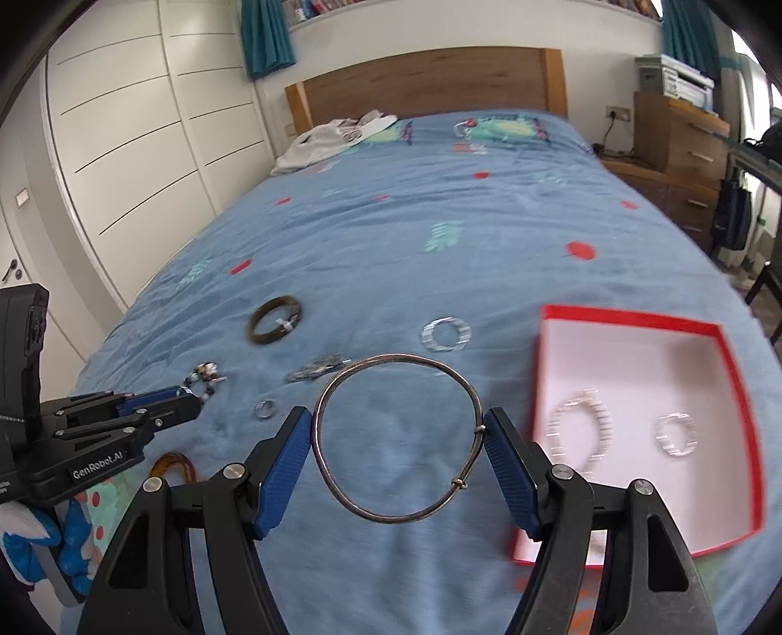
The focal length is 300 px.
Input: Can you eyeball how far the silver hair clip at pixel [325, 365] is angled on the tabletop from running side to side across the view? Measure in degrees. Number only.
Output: 18
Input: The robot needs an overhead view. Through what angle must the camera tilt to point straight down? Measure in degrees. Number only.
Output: 50
